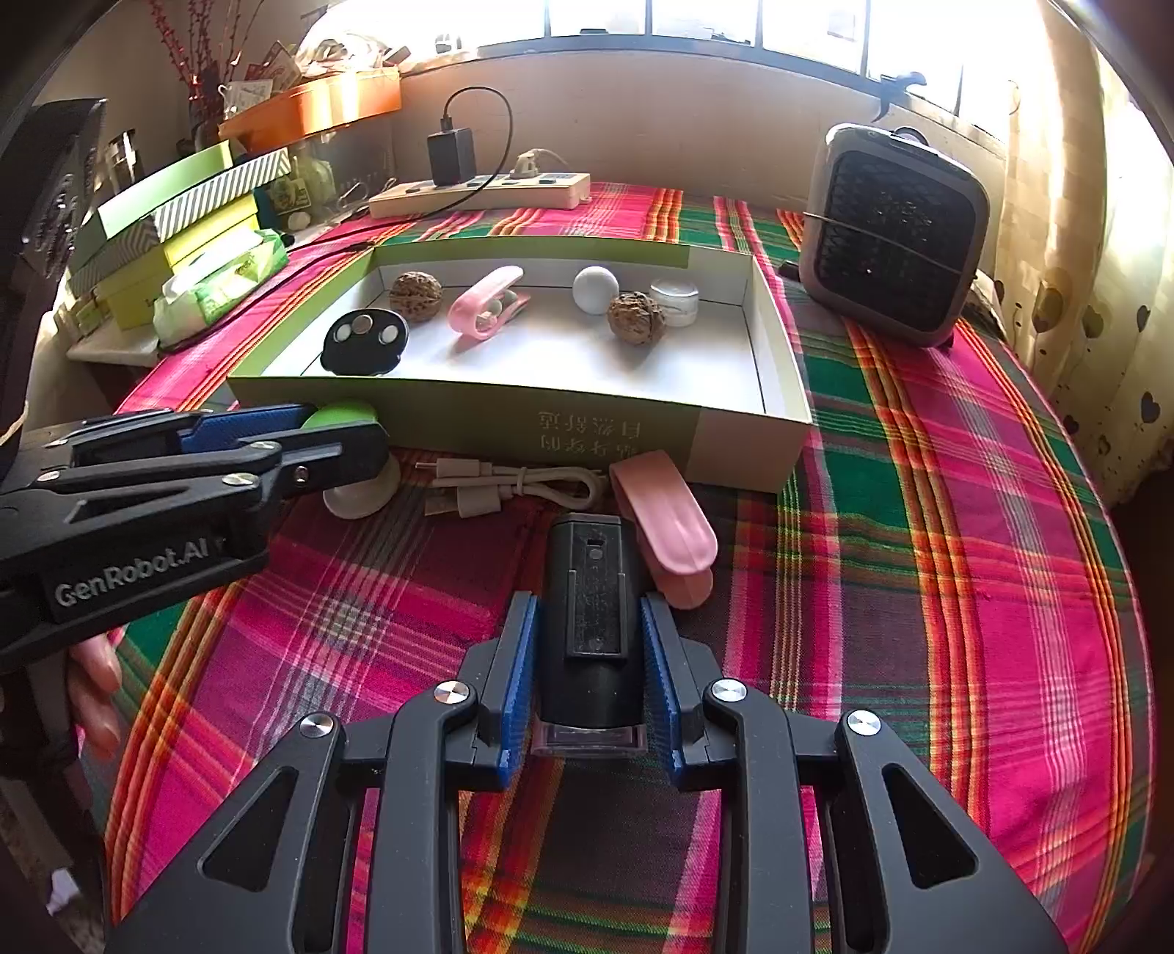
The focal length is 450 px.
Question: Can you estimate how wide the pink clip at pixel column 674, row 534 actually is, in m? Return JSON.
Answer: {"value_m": 0.020}

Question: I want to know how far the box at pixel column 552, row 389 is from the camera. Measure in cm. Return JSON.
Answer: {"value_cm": 13.6}

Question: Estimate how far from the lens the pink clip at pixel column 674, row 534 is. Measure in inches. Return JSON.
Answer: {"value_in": 4.7}

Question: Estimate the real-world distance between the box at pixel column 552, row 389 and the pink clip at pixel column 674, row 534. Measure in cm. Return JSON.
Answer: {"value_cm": 5.7}

